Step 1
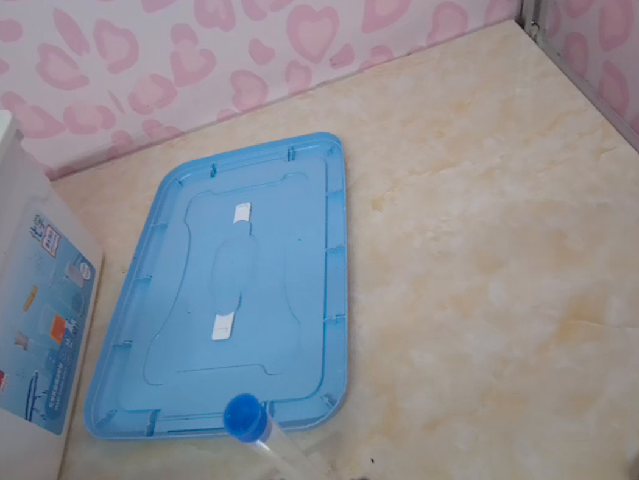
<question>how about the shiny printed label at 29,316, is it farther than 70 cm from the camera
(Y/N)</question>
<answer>N</answer>
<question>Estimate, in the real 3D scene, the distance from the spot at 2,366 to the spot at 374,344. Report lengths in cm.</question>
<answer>About 29.4 cm, straight-line.</answer>
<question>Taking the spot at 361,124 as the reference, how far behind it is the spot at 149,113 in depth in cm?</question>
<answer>Approximately 11.3 cm.</answer>
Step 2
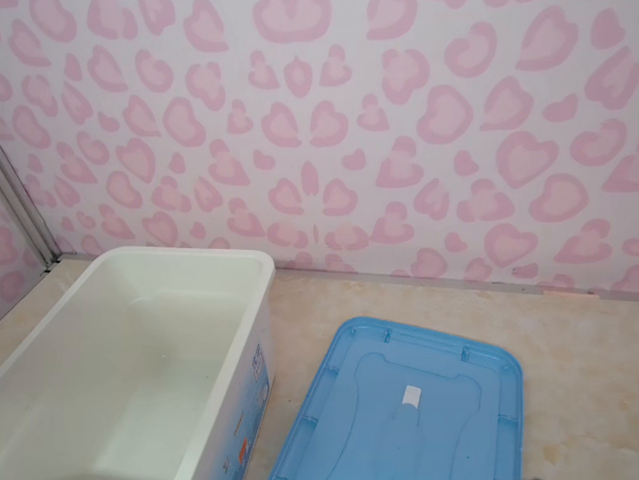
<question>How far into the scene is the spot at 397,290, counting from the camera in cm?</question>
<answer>About 66.0 cm.</answer>
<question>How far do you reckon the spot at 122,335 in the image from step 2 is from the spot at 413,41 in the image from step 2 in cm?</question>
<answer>Around 50.5 cm.</answer>
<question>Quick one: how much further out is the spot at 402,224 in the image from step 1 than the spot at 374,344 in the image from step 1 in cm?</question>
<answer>It's 7.1 cm farther away.</answer>
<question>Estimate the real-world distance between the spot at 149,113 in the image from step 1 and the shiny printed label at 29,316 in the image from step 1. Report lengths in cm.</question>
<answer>Roughly 37.7 cm in a straight line.</answer>
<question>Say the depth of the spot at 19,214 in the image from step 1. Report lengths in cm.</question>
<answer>Depth: 37.0 cm.</answer>
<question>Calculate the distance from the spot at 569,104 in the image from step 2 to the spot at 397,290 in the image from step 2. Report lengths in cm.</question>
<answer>They're about 32.5 cm apart.</answer>
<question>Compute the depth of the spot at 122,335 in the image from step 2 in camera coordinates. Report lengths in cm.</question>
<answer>52.5 cm.</answer>
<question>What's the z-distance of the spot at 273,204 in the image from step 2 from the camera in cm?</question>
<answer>It's roughly 69.3 cm from the lens.</answer>
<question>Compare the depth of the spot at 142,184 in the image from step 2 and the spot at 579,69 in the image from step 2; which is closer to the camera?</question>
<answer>The spot at 579,69 in the image from step 2 is the nearer one.</answer>
